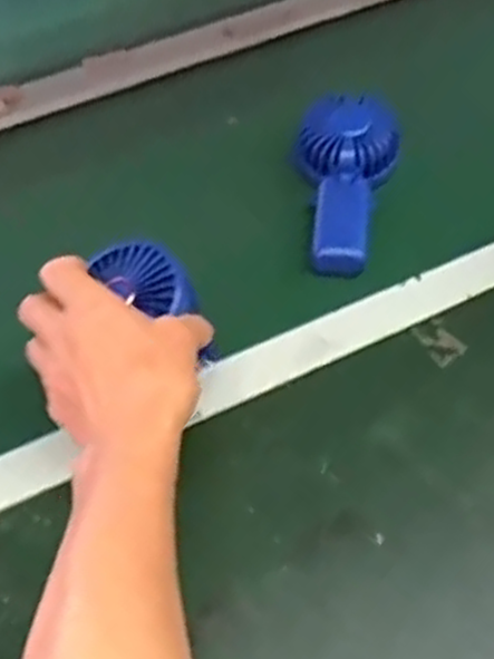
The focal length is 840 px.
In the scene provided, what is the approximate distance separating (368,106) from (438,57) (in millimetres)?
137

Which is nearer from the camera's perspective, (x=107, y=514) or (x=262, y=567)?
(x=107, y=514)

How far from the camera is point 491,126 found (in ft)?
2.864

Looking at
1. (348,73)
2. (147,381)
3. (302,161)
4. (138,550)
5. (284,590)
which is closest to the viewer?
(138,550)

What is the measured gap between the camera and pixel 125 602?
328 mm

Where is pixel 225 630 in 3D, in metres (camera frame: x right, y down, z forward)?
(-0.012, 0.176, 0.473)

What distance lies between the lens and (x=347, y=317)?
0.656 m

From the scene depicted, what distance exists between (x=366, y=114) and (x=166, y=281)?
316 millimetres

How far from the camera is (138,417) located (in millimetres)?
415

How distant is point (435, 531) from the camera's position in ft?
1.679

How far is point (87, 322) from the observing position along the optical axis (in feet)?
1.539

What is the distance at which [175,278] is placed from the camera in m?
0.532

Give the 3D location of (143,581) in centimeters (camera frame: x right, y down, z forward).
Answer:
(-4.4, 10.8, 34.9)

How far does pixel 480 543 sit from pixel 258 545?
0.137 meters

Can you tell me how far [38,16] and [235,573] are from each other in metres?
0.797

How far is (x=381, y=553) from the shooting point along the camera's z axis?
50.2cm

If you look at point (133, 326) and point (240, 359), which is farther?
point (240, 359)

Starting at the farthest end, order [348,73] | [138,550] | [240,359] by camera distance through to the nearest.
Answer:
1. [348,73]
2. [240,359]
3. [138,550]

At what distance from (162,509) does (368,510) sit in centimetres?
17.7

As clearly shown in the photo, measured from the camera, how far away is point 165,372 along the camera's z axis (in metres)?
0.444

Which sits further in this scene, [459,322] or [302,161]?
[302,161]

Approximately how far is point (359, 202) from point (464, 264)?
102 millimetres

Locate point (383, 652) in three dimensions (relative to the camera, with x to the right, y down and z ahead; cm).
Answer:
(7.8, 18.4, 46.0)
